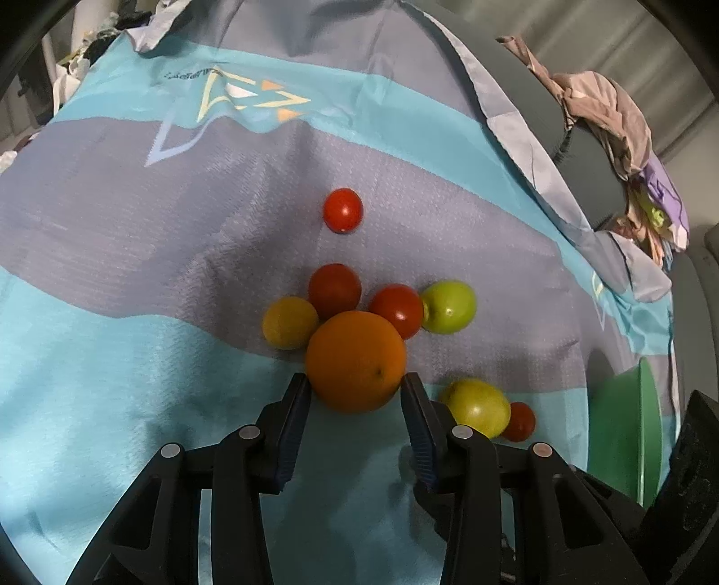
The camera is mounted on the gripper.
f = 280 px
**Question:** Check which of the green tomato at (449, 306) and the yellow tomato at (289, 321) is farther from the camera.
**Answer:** the green tomato

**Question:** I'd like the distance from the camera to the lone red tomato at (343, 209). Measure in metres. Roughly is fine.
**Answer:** 0.16 metres

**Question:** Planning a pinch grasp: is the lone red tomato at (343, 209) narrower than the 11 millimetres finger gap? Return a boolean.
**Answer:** false

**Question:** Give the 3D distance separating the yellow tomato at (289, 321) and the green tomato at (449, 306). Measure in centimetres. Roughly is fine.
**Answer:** 9 centimetres

